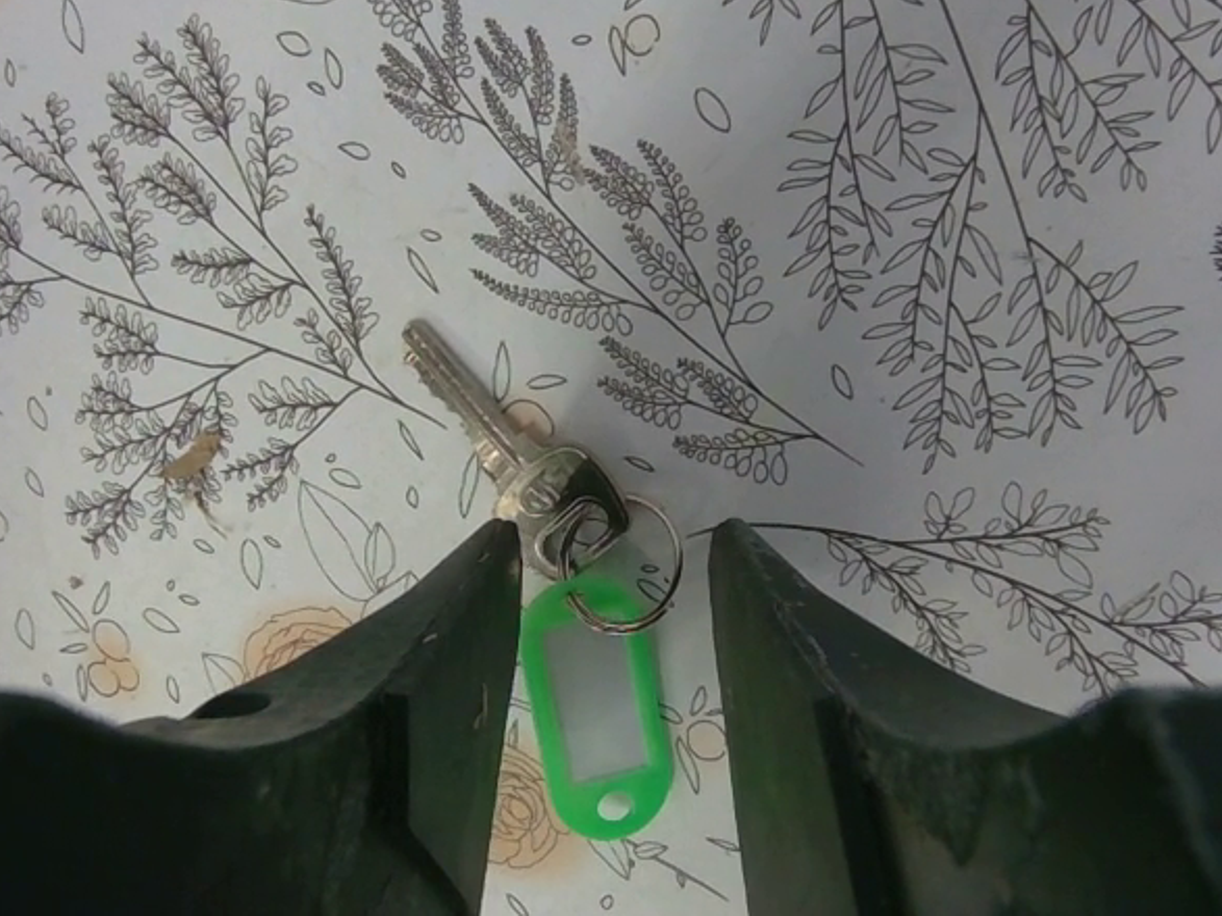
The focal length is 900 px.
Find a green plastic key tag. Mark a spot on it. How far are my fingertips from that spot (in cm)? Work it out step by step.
Where the fingertips would meet: at (613, 537), depth: about 14.9 cm
Green plastic key tag: at (588, 667), depth: about 15.7 cm
Forward = object depth - fingertip depth = 15.7 - 14.9 = 0.8 cm
Right of the fingertips: about -0.4 cm
Down from the fingertips: about 2.4 cm
Straight-line distance = sqrt(forward^2 + right^2 + down^2) = sqrt(0.8^2 + (-0.4)^2 + 2.4^2) = 2.6 cm
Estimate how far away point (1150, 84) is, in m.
0.126
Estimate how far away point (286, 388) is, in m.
0.169
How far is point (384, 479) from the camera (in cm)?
16.7
